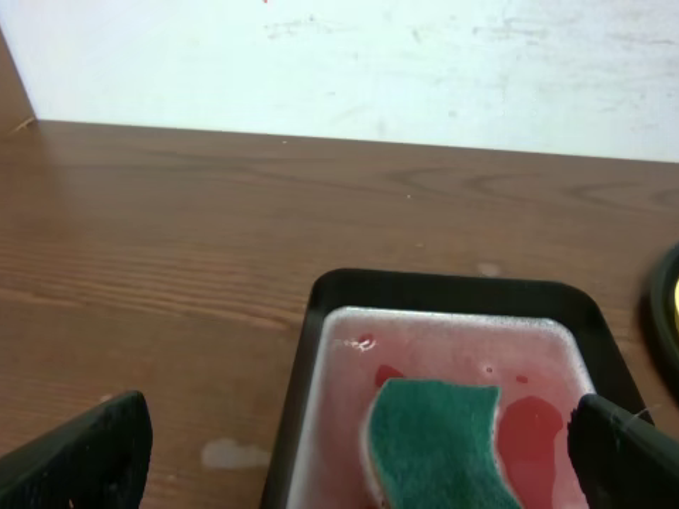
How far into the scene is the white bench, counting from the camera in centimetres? no white bench visible
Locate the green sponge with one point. (436,439)
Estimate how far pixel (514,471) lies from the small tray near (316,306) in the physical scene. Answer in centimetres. 15.8
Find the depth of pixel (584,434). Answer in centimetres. 8.7
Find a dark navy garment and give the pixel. can't see any dark navy garment
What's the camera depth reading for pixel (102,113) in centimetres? 65.1
